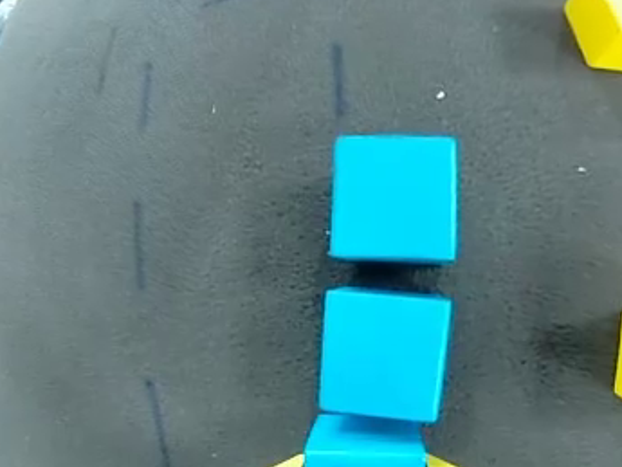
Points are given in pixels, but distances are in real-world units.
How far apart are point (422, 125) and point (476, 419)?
0.319 ft

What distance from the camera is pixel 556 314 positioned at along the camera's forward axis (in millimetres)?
99

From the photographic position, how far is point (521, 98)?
0.11m

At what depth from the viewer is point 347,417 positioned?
9.9 centimetres

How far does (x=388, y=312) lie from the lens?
0.276 feet

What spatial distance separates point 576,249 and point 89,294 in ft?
0.62

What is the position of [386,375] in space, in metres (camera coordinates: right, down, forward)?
(0.017, 0.033, 0.082)

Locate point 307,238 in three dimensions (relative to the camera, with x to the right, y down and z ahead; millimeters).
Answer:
(-1, 2, 123)

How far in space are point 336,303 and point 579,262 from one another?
80 mm

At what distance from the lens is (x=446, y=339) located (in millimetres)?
80

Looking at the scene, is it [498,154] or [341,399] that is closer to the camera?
[341,399]

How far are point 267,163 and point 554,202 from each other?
96 millimetres

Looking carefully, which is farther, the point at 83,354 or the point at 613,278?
the point at 83,354

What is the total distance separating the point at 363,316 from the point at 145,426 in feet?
0.37

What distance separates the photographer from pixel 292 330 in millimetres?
120

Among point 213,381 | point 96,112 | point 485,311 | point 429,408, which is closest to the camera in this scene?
point 429,408

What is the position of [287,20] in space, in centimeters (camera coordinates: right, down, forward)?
(-1.2, -8.7, 13.7)

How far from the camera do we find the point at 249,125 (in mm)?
134

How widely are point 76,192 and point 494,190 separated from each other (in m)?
0.17

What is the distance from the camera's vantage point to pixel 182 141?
14.1 centimetres

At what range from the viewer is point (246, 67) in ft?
0.45

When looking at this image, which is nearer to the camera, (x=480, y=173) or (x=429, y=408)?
(x=429, y=408)

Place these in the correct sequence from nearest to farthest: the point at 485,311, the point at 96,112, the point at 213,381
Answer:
the point at 485,311 < the point at 213,381 < the point at 96,112
